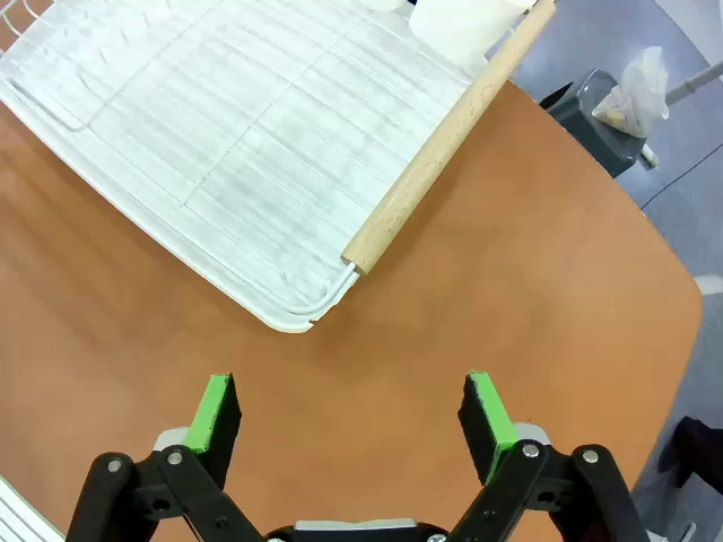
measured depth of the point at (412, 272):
32.2 cm.
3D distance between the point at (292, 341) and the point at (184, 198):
13.7 cm.
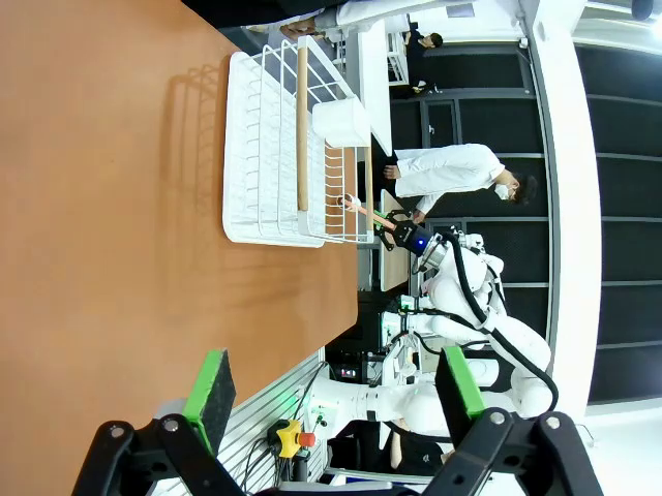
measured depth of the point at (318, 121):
81.1 cm.
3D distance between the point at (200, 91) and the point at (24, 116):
27.9 cm.
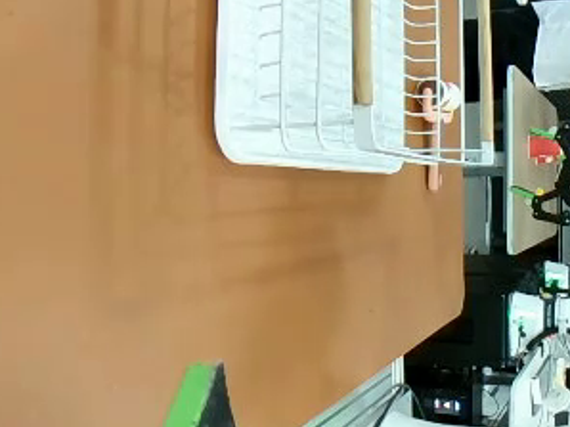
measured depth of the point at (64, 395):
40.7 cm.
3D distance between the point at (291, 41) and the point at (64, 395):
40.0 cm.
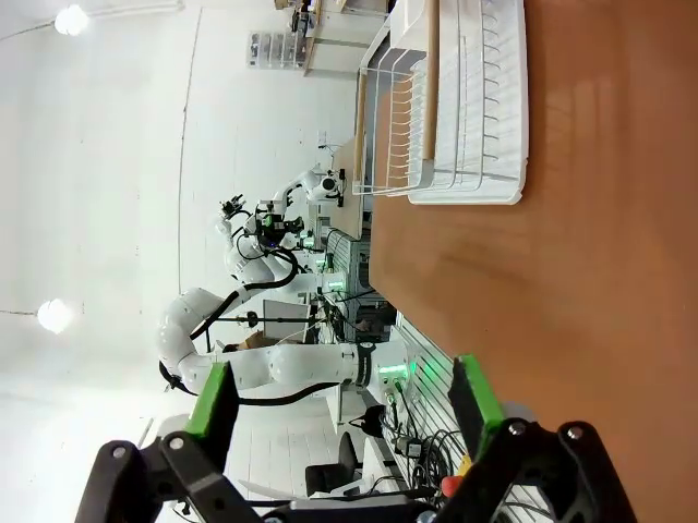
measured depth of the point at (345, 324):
222.4 cm.
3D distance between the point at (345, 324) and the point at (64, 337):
540.8 cm.
